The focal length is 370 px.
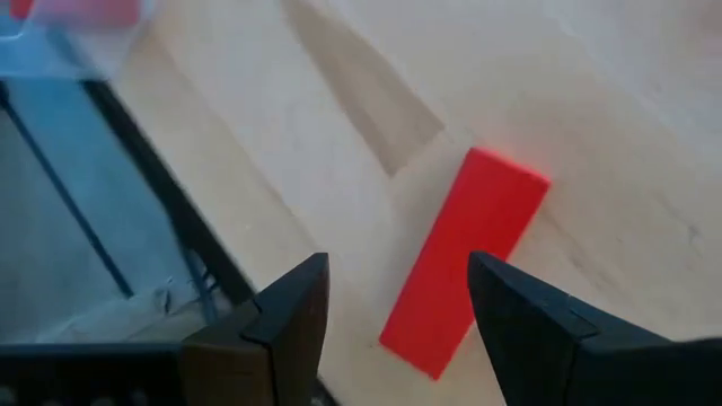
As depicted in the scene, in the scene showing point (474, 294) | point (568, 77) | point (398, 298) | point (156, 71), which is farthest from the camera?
point (156, 71)

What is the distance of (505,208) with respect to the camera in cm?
12.5

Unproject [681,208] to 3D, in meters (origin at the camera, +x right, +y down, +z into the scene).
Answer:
(0.100, 0.001, 0.115)

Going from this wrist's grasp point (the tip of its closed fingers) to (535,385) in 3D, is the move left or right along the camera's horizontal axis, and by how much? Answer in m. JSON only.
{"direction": "right", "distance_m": 0.022}

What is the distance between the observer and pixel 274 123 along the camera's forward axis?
17.9 centimetres

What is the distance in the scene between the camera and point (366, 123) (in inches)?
6.21

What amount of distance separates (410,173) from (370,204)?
0.076 feet

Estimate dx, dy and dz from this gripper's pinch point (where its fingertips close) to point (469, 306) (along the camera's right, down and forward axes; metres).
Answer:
(0.027, 0.019, 0.026)

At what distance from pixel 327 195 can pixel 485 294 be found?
9.7 cm

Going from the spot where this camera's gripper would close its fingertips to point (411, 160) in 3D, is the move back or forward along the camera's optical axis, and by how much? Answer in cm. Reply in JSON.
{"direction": "forward", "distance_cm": 4.2}

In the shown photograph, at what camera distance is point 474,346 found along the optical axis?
0.495 feet

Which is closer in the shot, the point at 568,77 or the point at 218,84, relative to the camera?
the point at 568,77

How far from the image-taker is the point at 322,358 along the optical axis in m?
0.186

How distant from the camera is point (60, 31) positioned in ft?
0.593

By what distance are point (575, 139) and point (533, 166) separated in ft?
0.053

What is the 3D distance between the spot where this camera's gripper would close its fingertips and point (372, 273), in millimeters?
60

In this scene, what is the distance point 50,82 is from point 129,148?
0.095m

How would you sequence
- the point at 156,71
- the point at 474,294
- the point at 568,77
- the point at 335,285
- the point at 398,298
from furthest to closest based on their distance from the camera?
the point at 156,71
the point at 335,285
the point at 398,298
the point at 568,77
the point at 474,294

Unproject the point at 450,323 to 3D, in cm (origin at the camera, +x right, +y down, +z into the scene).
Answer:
(3.1, 4.5, 13.9)

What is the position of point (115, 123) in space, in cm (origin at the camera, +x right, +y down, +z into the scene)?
(-16.3, -5.2, 23.2)

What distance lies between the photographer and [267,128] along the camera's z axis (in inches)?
7.12

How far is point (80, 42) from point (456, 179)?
210mm

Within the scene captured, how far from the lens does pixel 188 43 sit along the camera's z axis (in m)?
0.196

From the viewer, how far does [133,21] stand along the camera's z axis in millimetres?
202

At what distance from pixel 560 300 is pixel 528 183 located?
2.21 inches

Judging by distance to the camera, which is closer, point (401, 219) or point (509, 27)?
point (509, 27)

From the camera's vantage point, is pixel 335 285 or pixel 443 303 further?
pixel 335 285
